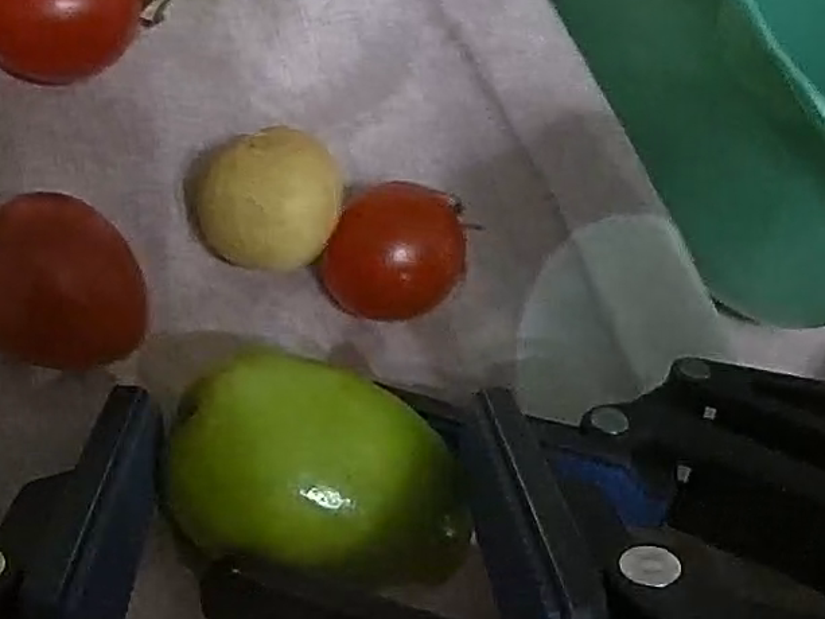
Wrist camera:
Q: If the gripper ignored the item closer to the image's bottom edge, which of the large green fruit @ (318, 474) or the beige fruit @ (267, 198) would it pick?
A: the beige fruit
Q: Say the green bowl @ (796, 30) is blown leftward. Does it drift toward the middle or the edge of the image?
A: the middle
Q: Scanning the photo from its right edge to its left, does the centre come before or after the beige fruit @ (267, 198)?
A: before
